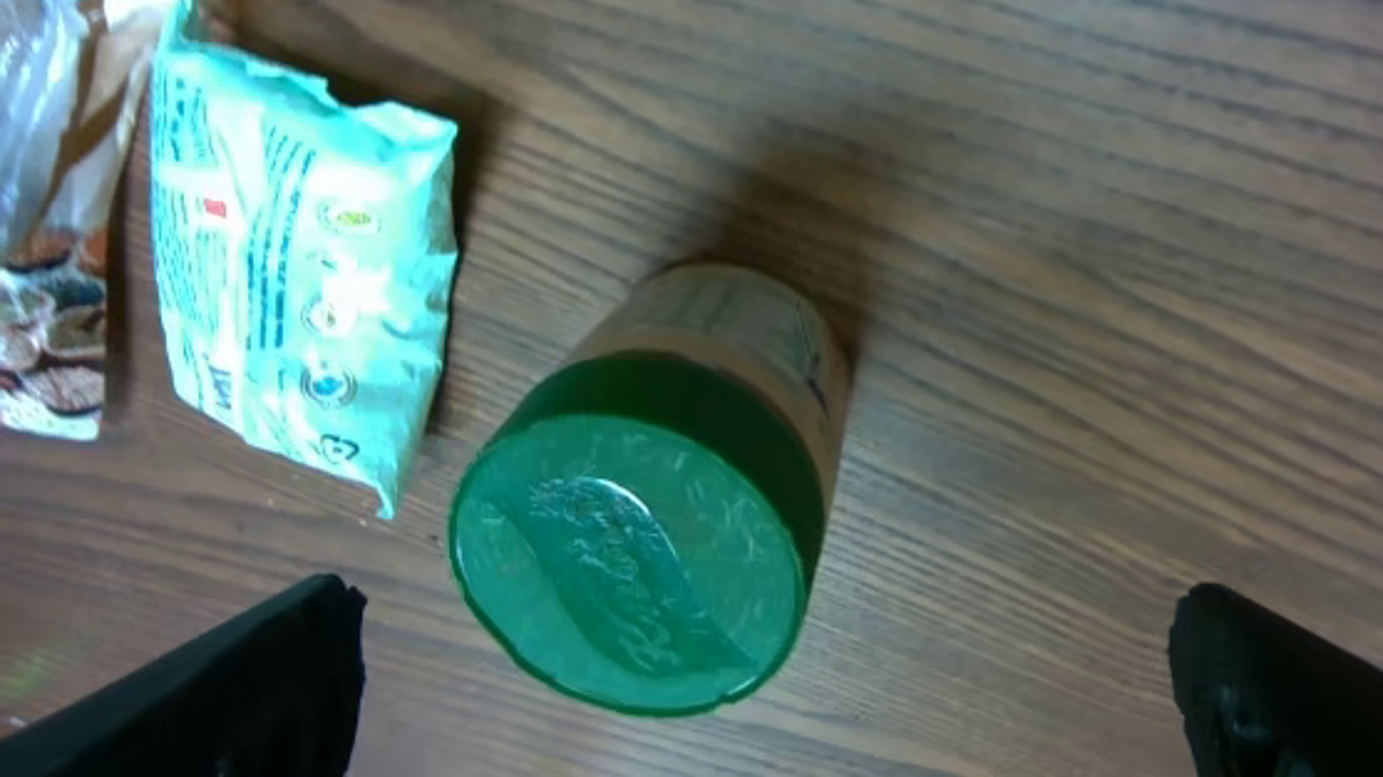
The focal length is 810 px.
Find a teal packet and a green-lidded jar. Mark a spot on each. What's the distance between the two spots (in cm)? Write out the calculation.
Teal packet: at (301, 192), depth ≈ 17.7 cm
Green-lidded jar: at (641, 500), depth ≈ 13.3 cm
Offset in the image plane ≈ 10.2 cm
Depth offset = 17.7 - 13.3 = 4.4 cm
Distance = sqrt(offset in the image plane^2 + depth offset^2) = sqrt(10.2^2 + 4.4^2) = 11.1 cm
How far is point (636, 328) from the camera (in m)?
0.16
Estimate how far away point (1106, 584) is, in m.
0.22
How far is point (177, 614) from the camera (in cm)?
28.8
